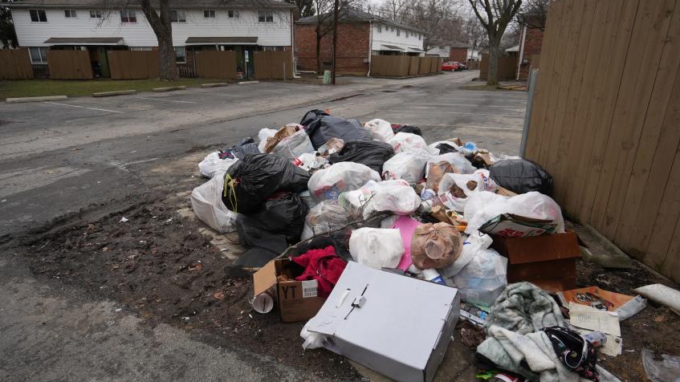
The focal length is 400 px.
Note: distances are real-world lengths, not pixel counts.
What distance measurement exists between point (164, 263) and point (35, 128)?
820 cm

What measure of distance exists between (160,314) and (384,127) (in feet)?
13.3

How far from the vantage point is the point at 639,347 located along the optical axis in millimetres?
2267

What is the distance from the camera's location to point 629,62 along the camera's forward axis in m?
3.08

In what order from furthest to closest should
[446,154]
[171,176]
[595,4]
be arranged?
[171,176] → [446,154] → [595,4]

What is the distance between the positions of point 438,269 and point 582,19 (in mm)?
2771

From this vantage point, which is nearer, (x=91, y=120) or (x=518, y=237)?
(x=518, y=237)

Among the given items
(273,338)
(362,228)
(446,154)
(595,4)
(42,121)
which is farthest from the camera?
(42,121)

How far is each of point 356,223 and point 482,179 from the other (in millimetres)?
1278

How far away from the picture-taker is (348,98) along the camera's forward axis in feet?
52.7

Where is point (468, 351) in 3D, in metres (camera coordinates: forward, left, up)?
(2.26, -0.72, -0.90)

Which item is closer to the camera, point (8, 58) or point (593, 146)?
point (593, 146)

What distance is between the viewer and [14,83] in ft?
68.9

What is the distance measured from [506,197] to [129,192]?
4.21 m

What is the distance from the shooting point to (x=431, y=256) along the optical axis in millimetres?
2641

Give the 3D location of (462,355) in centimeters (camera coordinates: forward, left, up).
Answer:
(224, -68, -91)

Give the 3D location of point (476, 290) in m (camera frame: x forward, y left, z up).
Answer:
(2.65, -0.89, -0.65)

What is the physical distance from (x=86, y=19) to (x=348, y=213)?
109 ft

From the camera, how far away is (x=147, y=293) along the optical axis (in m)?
2.86

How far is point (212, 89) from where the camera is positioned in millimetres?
18840

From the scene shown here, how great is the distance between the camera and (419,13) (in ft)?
200

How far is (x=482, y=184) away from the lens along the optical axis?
3.67 meters
